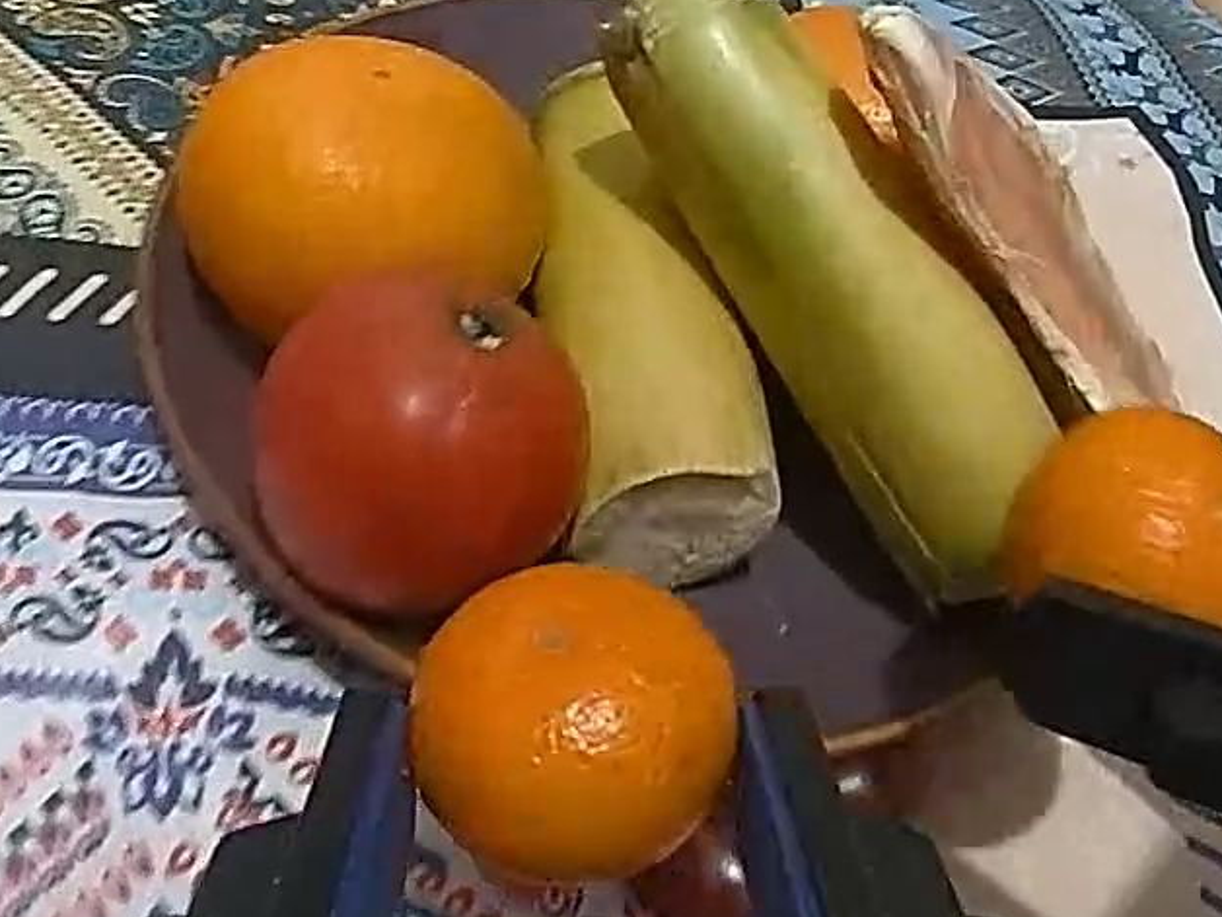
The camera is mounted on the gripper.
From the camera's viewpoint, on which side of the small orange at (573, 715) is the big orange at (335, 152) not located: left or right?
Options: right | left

right

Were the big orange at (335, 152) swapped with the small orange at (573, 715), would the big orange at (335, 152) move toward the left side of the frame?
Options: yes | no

no

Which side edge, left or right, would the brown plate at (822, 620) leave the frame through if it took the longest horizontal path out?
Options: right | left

left

